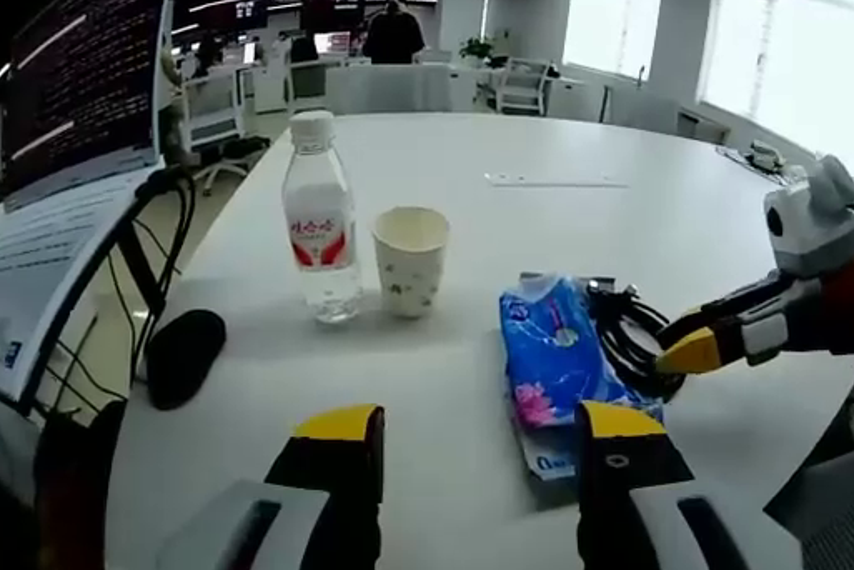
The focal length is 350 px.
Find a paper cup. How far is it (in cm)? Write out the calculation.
Location: (408, 232)
Opposite edges: (411, 207), (411, 317)
Size in pixels = 317 - 207 = 110 px
Physical size ≈ 9.7 cm
Distance from the camera = focal length × physical size / size in pixels = 350 × 9.7 / 110 = 30.9 cm
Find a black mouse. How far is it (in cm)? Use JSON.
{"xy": [197, 352], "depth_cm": 21.3}
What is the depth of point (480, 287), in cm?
35.2
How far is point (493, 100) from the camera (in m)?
3.281
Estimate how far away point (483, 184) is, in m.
0.577
